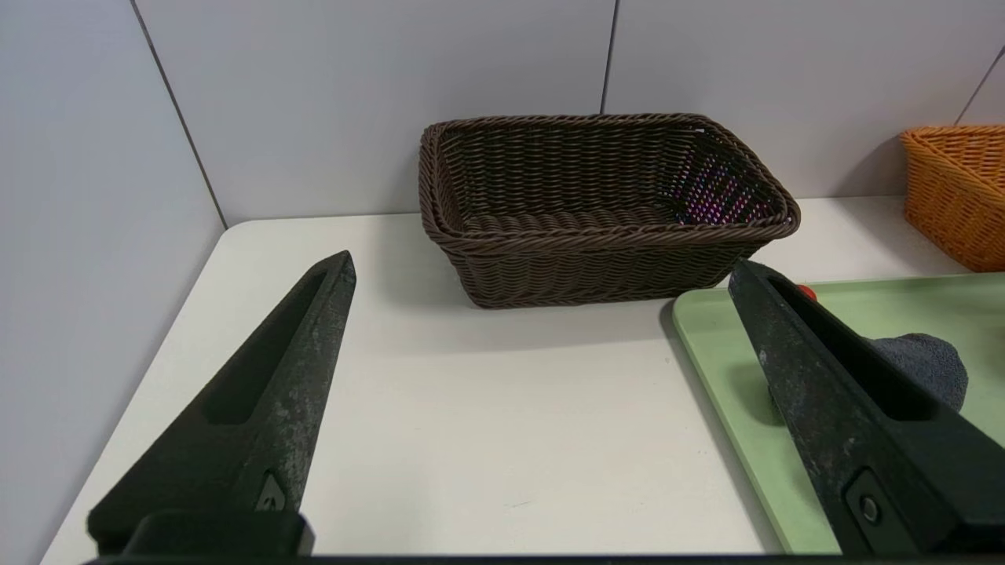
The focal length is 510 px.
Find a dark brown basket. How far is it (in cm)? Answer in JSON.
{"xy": [591, 209], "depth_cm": 54.9}
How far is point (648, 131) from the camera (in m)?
0.51
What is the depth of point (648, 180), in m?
0.54
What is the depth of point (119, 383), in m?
0.37
